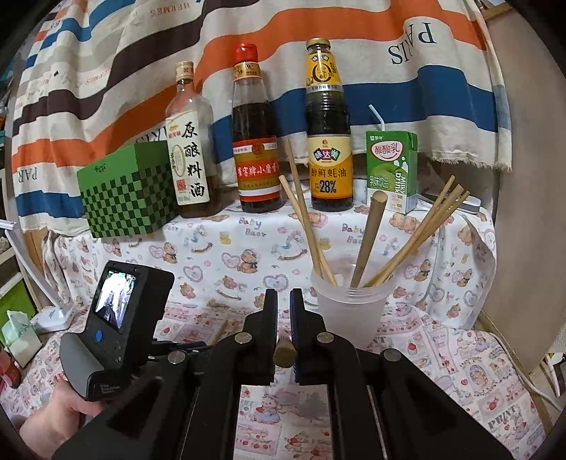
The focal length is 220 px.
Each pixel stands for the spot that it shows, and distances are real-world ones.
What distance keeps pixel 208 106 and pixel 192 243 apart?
0.212 metres

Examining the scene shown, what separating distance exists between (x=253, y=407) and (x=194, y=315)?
7.69 inches

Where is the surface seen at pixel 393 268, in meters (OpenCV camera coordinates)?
(0.113, 0.030, 0.201)

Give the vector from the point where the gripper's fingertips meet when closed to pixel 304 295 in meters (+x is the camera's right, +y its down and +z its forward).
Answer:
(0.031, 0.049, 0.188)

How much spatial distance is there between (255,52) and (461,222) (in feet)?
1.270

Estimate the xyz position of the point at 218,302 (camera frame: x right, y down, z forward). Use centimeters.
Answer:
(-10.7, 10.7, 34.1)

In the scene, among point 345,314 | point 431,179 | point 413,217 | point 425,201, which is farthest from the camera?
point 431,179

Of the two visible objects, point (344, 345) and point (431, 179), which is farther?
point (431, 179)

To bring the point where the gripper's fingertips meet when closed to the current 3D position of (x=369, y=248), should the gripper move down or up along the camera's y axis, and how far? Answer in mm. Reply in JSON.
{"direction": "up", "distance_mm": 30}

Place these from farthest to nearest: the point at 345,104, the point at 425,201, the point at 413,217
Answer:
the point at 425,201
the point at 413,217
the point at 345,104

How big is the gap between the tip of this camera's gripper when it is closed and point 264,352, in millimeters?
57

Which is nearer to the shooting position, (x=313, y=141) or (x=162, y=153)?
(x=313, y=141)

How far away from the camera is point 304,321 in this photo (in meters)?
0.090

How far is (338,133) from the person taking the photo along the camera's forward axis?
239 mm

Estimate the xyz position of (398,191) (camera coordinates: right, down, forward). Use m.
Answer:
(0.149, -0.062, 0.249)

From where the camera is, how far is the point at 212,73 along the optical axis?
0.816ft

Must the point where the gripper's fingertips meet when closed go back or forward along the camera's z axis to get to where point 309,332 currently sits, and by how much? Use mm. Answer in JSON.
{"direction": "back", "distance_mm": 46}

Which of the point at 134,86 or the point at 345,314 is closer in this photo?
the point at 345,314

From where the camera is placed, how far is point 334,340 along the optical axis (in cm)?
7.5

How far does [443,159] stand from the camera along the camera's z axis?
18.6 centimetres

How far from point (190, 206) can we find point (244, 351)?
287 mm

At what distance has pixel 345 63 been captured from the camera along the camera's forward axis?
228 millimetres

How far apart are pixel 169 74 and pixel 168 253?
1.094 ft

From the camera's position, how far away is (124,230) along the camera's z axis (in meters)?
0.280

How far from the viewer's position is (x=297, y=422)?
154 mm

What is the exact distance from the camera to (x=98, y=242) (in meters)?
0.320

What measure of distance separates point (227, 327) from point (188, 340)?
0.064 m
